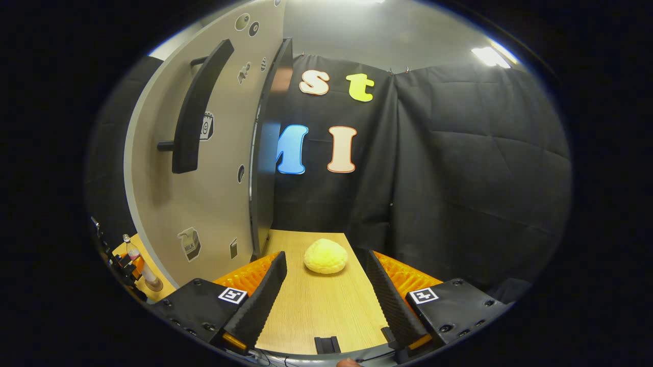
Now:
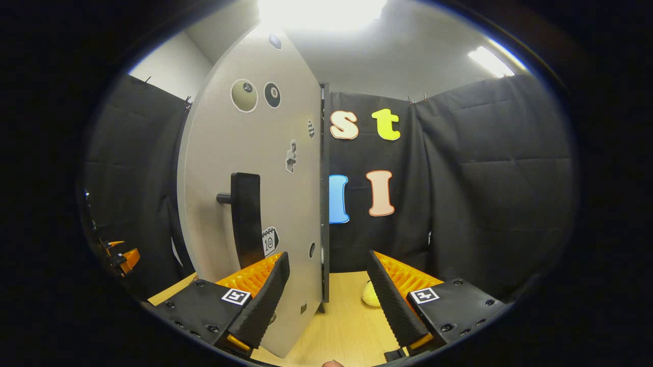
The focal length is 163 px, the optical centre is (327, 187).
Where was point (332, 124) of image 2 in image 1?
[302, 80]
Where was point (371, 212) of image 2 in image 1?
[329, 167]
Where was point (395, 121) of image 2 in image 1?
[369, 85]
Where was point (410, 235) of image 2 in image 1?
[370, 200]
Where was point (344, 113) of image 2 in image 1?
[317, 73]
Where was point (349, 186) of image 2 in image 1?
[309, 138]
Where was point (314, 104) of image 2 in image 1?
[268, 49]
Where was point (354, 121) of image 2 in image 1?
[326, 80]
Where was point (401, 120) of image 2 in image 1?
[376, 85]
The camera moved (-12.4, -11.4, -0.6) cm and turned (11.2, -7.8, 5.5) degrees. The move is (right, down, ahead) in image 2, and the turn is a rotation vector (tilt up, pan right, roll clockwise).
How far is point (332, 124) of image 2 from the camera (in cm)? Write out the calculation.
Match in image 1: (302, 80)
Lens distortion: too large to triangulate
Depth ≈ 94.3 cm
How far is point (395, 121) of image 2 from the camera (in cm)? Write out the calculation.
Match in image 1: (369, 85)
Lens distortion: too large to triangulate
Depth ≈ 98.8 cm
